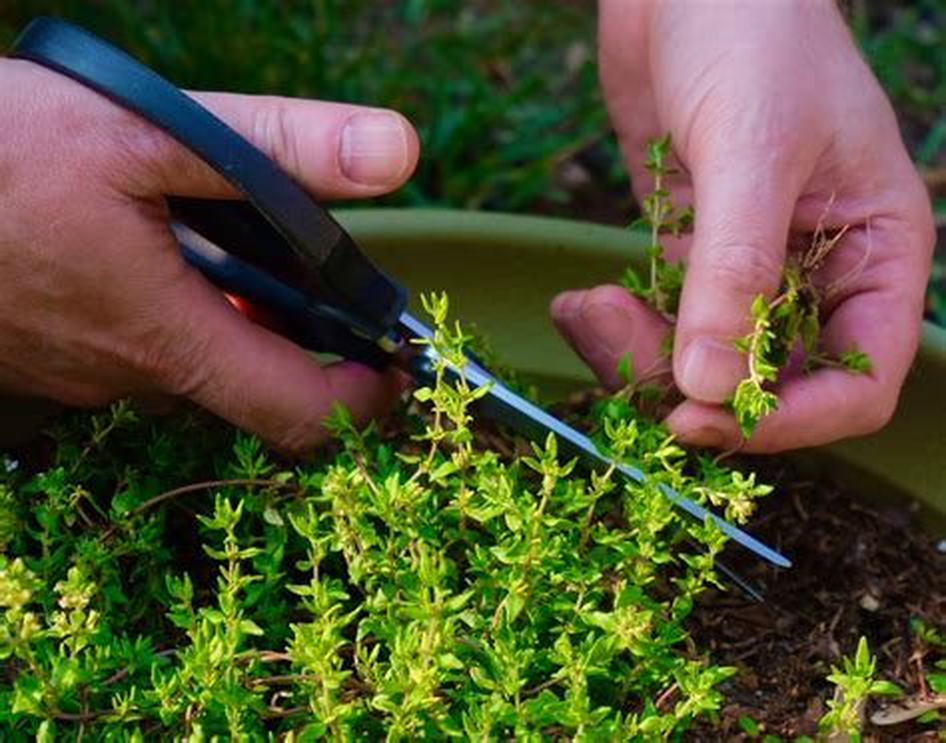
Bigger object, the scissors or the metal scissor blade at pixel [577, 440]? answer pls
Looks like the scissors.
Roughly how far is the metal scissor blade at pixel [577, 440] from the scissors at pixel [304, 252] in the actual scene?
roughly 0.070 m
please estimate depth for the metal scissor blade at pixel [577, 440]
Its depth is about 0.452 m.
